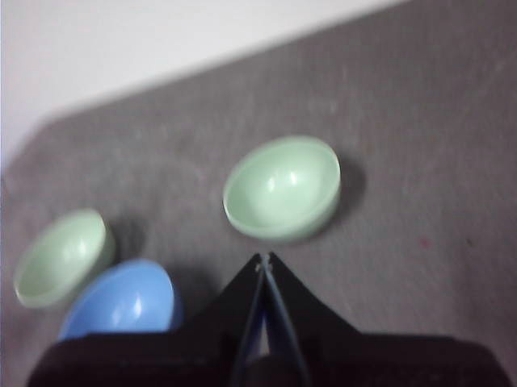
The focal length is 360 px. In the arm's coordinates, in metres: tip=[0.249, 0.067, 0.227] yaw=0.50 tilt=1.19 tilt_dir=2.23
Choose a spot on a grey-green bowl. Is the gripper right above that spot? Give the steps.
Grey-green bowl: at (281, 188)
Where the gripper would land: below the picture
Gap right in the picture ≈ -0.049 m
Gap up in the picture ≈ 0.238 m
Picture right, in the arm's axes = (cos(yaw), sin(yaw)) = (cos(0.50), sin(0.50)) = (0.878, 0.479)
Picture up, in the arm's axes = (-sin(yaw), cos(yaw)) = (-0.479, 0.878)
Move = gap right * picture right + gap up * picture up = -0.049 * (0.878, 0.479) + 0.238 * (-0.479, 0.878) = (-0.157, 0.185) m
Goal = tip + move = (0.249, 0.067) + (-0.157, 0.185) = (0.092, 0.252) m
Distance to move = sqrt((-0.157)^2 + 0.185^2) = 0.243 m
Lined up (within 0.02 m)? 0.243 >= 0.02, so no
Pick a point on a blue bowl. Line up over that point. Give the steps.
Blue bowl: at (123, 301)
Where the gripper would land: below the picture
Gap right in the picture ≈ -0.250 m
Gap up in the picture ≈ 0.132 m
Picture right, in the arm's axes = (cos(yaw), sin(yaw)) = (cos(0.50), sin(0.50)) = (0.878, 0.479)
Picture up, in the arm's axes = (-sin(yaw), cos(yaw)) = (-0.479, 0.878)
Move = gap right * picture right + gap up * picture up = -0.250 * (0.878, 0.479) + 0.132 * (-0.479, 0.878) = (-0.283, -0.004) m
Goal = tip + move = (0.249, 0.067) + (-0.283, -0.004) = (-0.034, 0.063) m
Distance to move = sqrt((-0.283)^2 + (-0.004)^2) = 0.283 m
Lined up already (within 0.02 m)? 0.283 >= 0.02, so no
